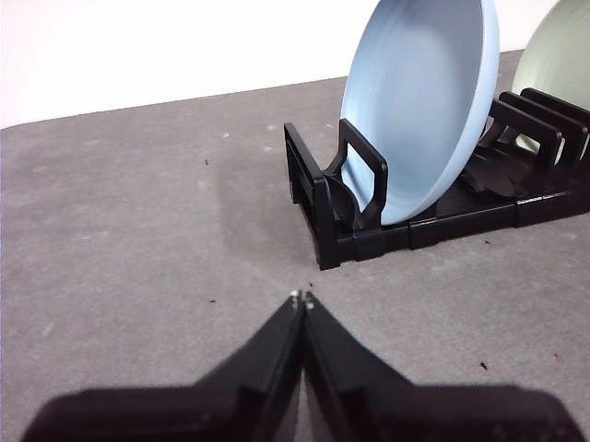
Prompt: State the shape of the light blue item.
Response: The light blue item is round and shallow, like a disc.

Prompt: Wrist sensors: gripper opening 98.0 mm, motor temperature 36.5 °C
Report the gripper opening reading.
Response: The gripper opening is 98.0 mm.

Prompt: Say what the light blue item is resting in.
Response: The light blue plate is resting in a black rack.

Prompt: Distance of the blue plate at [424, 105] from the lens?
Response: I'd say 33.0 centimeters.

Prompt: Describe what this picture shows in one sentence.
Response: A light blue plate and a pale greenish plate stand upright in a black rack on a grey surface, with dark gripper fingers blurred in the foreground.

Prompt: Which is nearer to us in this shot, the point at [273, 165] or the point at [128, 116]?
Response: It looks like the point at [273, 165] is nearer.

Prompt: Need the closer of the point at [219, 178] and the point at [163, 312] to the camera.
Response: Looks like the point at [163, 312].

